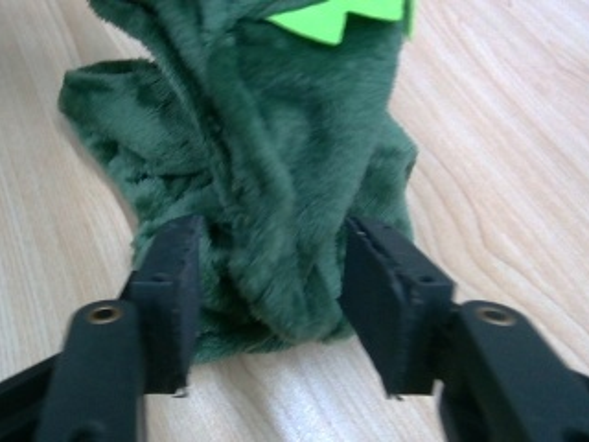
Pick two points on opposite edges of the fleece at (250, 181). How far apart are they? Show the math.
Actual span ≈ 11.5 cm
Endpoints: (115, 181), (405, 181)
Apparent span = 405 - 115 = 290 px
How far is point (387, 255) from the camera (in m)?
0.082
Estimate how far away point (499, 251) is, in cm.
18.9
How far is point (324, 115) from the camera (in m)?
0.121
